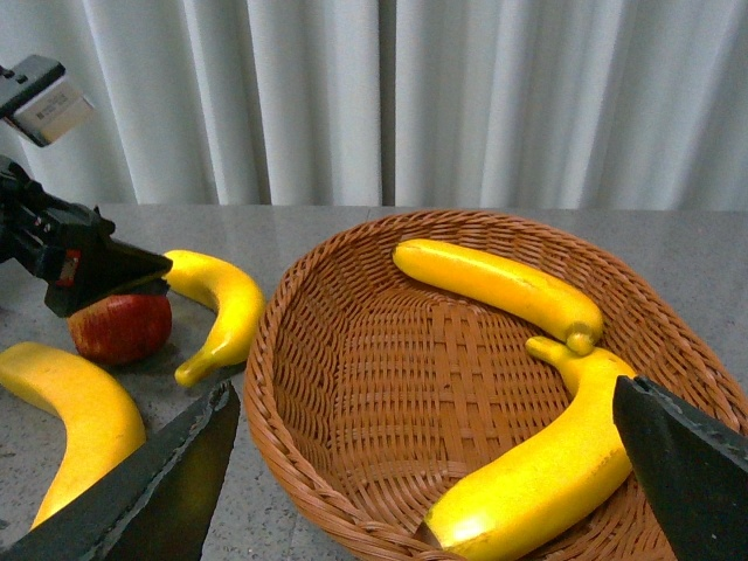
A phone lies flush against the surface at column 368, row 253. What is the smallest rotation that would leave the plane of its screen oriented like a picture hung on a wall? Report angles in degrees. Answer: 20
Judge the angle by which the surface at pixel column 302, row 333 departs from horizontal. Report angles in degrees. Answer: 64
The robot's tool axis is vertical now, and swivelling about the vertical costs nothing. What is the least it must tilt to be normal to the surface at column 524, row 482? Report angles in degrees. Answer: 4
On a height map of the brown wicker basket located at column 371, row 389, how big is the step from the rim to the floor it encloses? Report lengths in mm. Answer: 56
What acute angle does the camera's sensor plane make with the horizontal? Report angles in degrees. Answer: 60
